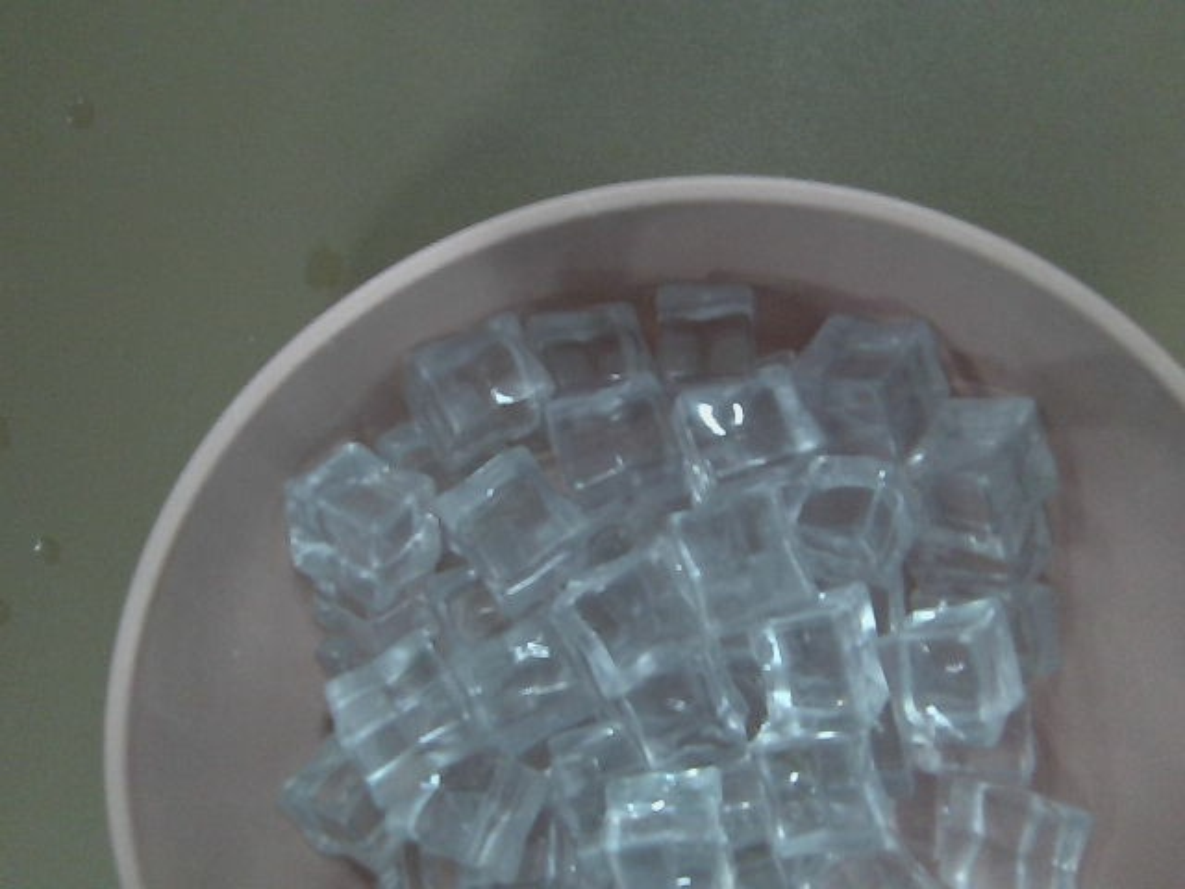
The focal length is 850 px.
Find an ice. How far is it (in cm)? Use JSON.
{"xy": [706, 319], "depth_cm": 17.2}
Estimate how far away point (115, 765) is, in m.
0.14
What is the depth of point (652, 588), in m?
0.17
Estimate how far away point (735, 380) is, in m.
0.17
